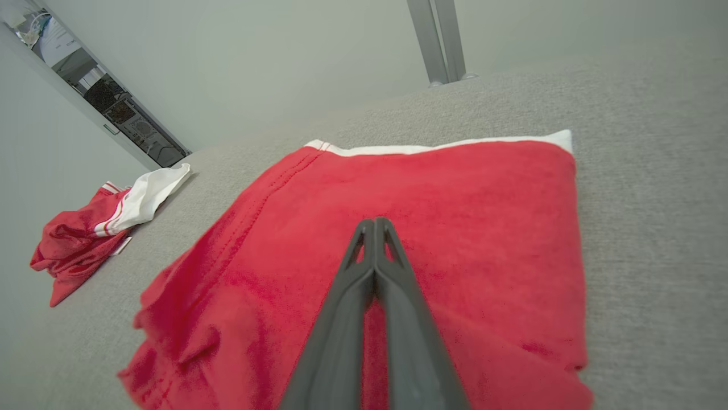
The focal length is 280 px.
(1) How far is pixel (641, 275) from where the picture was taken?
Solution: That's 11.2 cm.
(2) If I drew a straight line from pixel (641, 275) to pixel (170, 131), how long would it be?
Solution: About 126.0 cm, straight-line.
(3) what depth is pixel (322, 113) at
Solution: Pixel (322, 113) sits about 74.9 cm away.
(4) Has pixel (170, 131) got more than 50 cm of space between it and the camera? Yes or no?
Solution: yes
